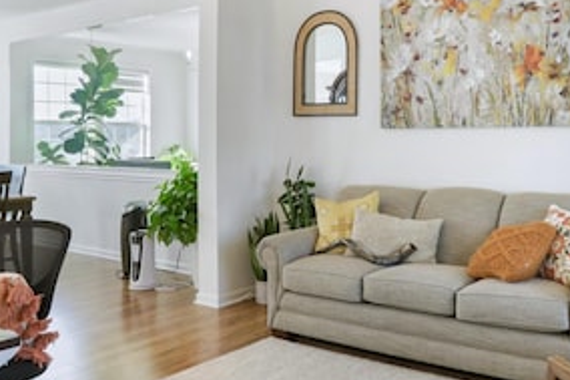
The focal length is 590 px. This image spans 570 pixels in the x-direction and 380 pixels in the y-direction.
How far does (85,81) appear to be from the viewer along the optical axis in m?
7.56

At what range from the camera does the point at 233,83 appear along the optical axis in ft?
15.1

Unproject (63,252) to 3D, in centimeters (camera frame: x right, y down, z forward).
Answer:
(-86, 23, 261)

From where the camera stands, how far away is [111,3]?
5998 mm

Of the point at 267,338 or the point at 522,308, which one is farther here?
the point at 267,338

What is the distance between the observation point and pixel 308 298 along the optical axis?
12.0 feet

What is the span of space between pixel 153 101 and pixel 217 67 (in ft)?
14.2

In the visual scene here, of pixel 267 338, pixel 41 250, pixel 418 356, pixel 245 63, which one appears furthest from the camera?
pixel 245 63

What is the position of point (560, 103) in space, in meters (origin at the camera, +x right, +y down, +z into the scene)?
(1.69, -0.52, 3.33)

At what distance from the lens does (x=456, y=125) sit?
3824 millimetres

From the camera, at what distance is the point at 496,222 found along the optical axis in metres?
3.48

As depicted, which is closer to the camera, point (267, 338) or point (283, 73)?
point (267, 338)

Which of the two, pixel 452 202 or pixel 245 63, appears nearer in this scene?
pixel 452 202

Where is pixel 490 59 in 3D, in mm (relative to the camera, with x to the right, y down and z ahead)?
(1345, -852, 3612)

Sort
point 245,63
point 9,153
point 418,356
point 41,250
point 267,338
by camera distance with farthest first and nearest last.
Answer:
1. point 9,153
2. point 245,63
3. point 267,338
4. point 418,356
5. point 41,250

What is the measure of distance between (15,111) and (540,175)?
6040mm

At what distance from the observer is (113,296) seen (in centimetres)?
511

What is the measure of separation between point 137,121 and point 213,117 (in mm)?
4147

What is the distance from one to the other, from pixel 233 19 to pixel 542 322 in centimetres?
315

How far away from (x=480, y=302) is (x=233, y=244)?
7.42 feet

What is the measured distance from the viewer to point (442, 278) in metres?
3.12

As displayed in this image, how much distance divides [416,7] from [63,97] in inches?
203

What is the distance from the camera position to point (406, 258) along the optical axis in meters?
3.52
